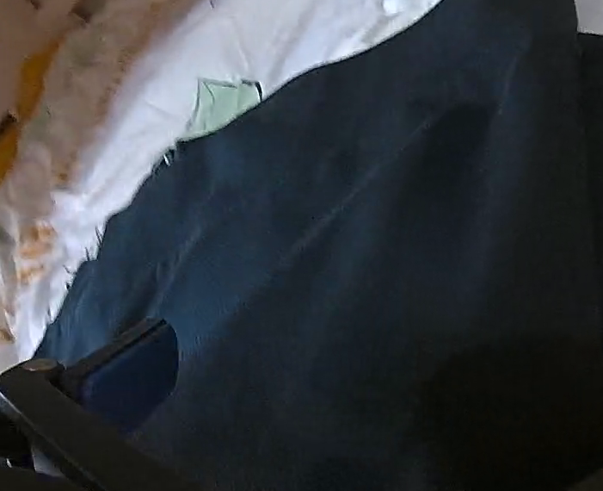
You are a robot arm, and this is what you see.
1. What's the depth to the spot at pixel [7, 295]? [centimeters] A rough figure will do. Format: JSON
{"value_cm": 81}
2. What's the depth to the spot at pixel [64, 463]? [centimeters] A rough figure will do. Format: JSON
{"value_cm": 7}
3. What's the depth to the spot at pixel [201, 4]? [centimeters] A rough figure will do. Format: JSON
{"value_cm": 81}
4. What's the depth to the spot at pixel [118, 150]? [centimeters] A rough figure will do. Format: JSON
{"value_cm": 65}
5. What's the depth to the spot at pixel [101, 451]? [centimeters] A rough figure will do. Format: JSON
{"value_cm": 7}
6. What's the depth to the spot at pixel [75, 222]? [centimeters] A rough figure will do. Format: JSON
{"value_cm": 70}
